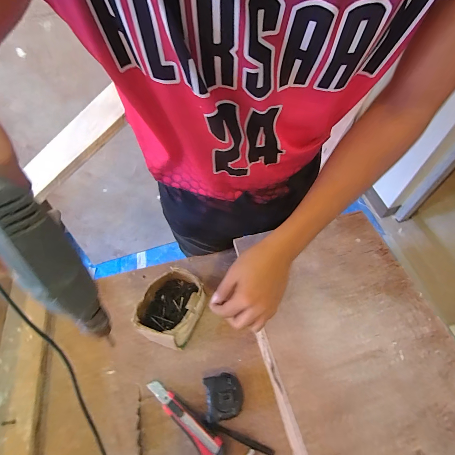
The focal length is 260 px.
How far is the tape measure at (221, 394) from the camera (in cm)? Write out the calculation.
Edge pixels: (223, 372), (223, 420)
Real size ≈ 8.8 cm
Apparent size = 420 − 372 = 48 px
Distance = focal length × real size / apparent size = 260 × 8.8 / 48 = 47.7 cm
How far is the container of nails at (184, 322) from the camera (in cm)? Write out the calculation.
Edge pixels: (189, 272), (153, 342)
Real size ≈ 16.5 cm
Apparent size = √((189 − 153)² + (342 − 272)²) = 79 px
Distance = focal length × real size / apparent size = 260 × 16.5 / 79 = 54.3 cm
